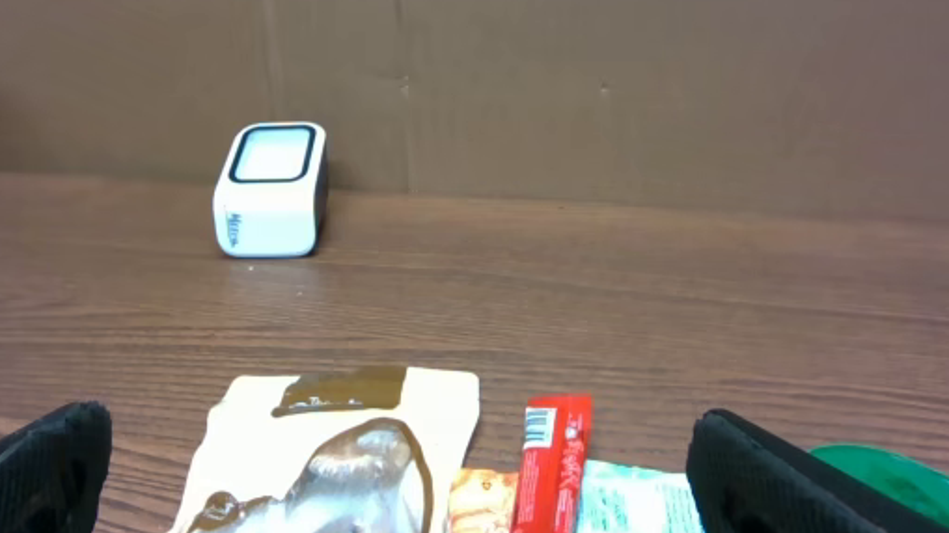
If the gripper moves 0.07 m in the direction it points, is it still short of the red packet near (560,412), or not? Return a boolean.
True
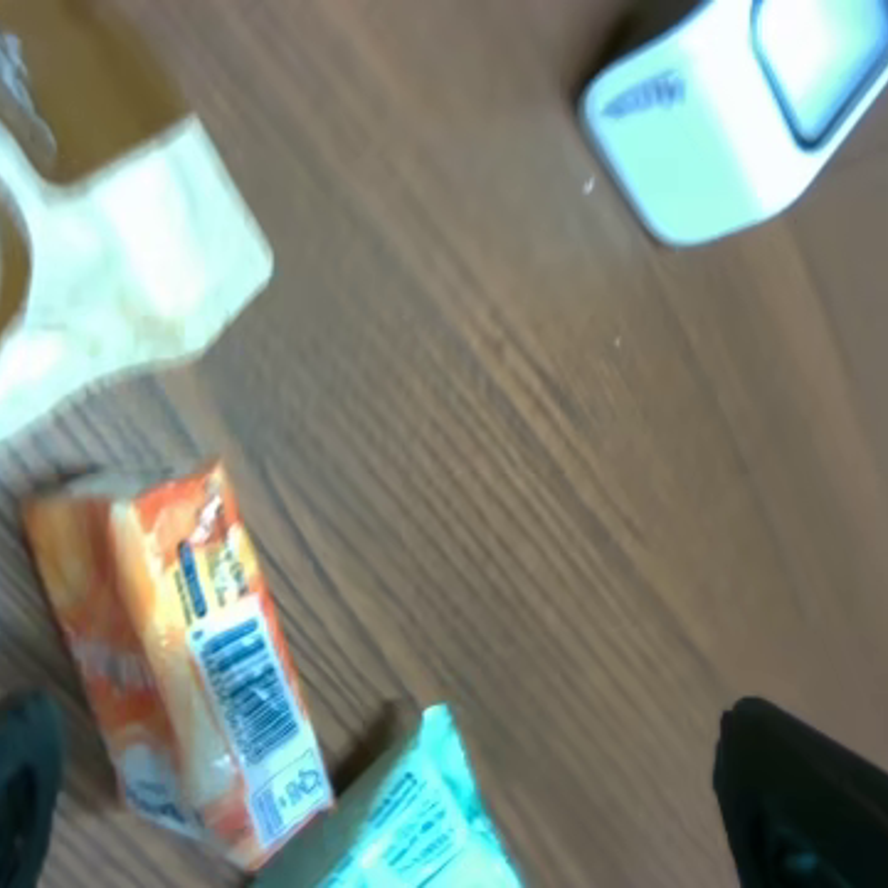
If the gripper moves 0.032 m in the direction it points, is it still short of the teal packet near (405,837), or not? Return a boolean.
True
